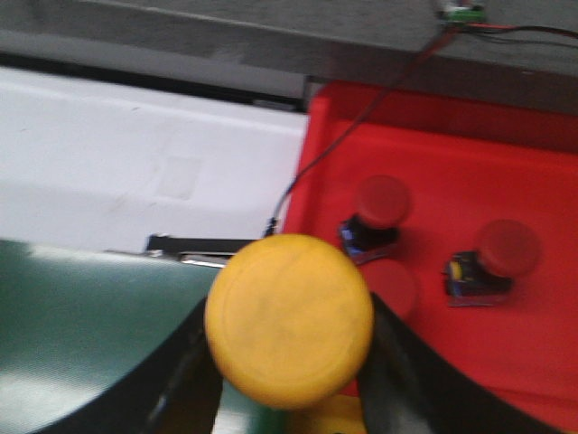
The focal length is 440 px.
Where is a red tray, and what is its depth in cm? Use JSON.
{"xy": [468, 180], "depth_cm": 38.1}
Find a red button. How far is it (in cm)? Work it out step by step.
Position in the image: (508, 246)
Endpoints: (477, 248), (540, 248)
Span in pixels = 540 - 477 = 63 px
Real span: about 3.6 cm
Distance = focal length * real span / span in pixels = 440 * 3.6 / 63 = 25.1 cm
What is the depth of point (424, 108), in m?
0.381
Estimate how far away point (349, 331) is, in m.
0.089
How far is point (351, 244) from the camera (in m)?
0.323
